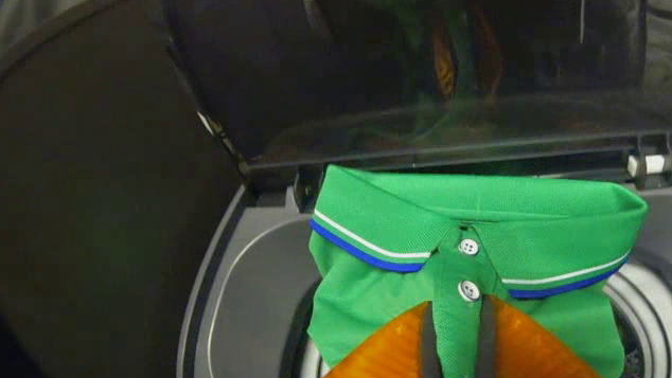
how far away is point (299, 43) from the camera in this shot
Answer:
18.9 cm.
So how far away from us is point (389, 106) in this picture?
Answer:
19.9 cm.
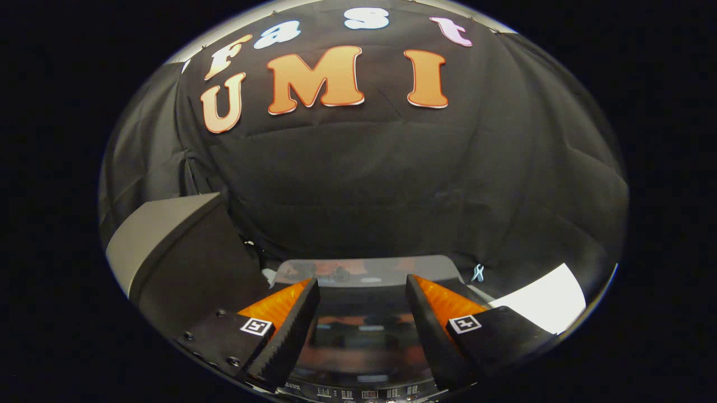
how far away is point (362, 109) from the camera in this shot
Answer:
56.8 cm.
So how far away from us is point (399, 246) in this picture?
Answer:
89.5 cm.
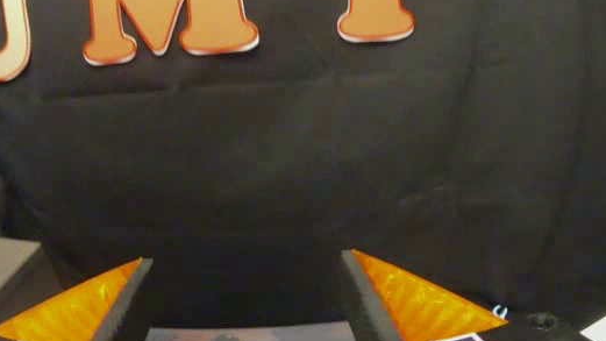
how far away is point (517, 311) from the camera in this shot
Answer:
102.6 cm.
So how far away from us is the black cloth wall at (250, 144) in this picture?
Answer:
78.6 cm.
